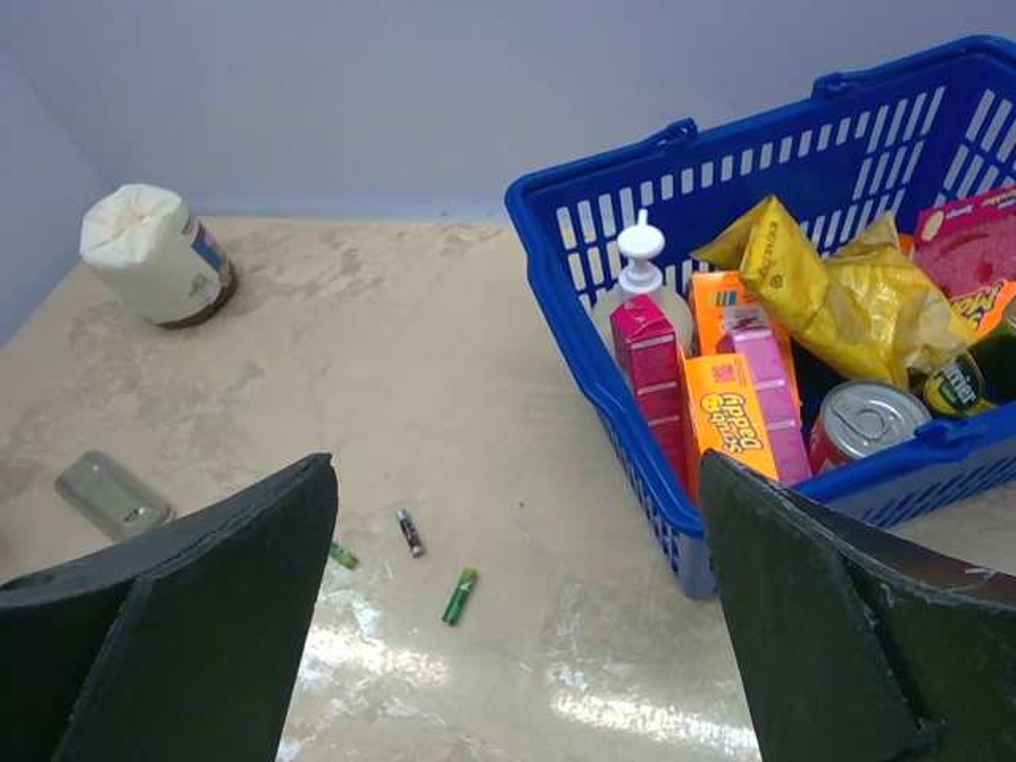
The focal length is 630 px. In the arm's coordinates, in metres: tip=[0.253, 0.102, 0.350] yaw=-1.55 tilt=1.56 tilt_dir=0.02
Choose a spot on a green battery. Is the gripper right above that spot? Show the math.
Green battery: at (467, 580)
Where the gripper would land: (601, 737)
Gap right in the picture ≈ -0.094 m
Gap up in the picture ≈ 0.109 m
Picture right, in the arm's axes = (cos(yaw), sin(yaw)) = (cos(-1.55), sin(-1.55)) = (0.021, -1.000)
Picture up, in the arm's axes = (-sin(yaw), cos(yaw)) = (1.000, 0.021)
Move = gap right * picture right + gap up * picture up = -0.094 * (0.021, -1.000) + 0.109 * (1.000, 0.021) = (0.107, 0.096) m
New position = tip + move = (0.253, 0.102) + (0.107, 0.096) = (0.360, 0.198) m
Distance to move = sqrt(0.107^2 + 0.096^2) = 0.144 m
Lined up (within 0.02 m)? 0.144 >= 0.02, so no
